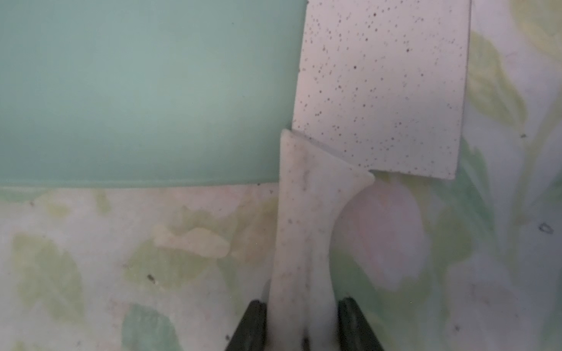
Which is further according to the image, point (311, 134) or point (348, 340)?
point (311, 134)

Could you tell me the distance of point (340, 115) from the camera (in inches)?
3.98

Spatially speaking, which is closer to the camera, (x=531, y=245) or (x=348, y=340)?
(x=348, y=340)

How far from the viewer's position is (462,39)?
0.335 feet

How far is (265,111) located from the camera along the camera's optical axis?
10.2 centimetres

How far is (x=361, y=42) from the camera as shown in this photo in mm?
101

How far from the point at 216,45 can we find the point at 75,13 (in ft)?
0.180

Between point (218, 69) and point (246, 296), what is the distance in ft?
0.275

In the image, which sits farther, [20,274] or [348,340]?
[20,274]

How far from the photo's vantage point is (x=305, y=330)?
3.42 inches

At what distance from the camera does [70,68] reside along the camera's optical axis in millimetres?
100

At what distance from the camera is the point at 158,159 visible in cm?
10.2

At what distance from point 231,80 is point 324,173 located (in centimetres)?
5.0

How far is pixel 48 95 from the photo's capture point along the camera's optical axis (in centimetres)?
10.0

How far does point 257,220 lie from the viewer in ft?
0.341

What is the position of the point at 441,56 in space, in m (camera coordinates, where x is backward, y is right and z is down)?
(-0.102, 0.067, -0.046)

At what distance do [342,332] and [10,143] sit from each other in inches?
5.35

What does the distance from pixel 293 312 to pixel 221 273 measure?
0.109ft

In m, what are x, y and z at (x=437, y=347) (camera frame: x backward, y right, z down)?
(-0.105, 0.063, 0.064)

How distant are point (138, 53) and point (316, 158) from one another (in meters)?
0.079

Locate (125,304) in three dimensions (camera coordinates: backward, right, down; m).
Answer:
(-0.105, -0.060, 0.046)
